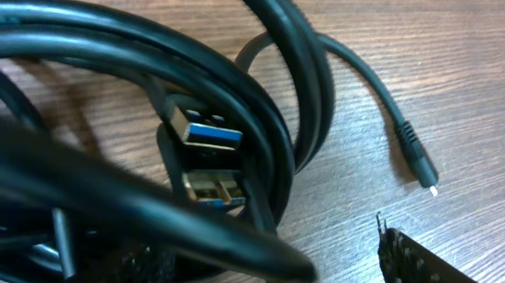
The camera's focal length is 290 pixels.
1. What width must the gripper clear to close on the plug at pixel (413, 150)?
a. 2.3 inches
b. 4.9 inches
c. 1.0 inches
d. 0.5 inches
d
2. How much distance separates the camera from the plug at pixel (413, 150)?
a. 6.3 inches
b. 3.6 inches
a
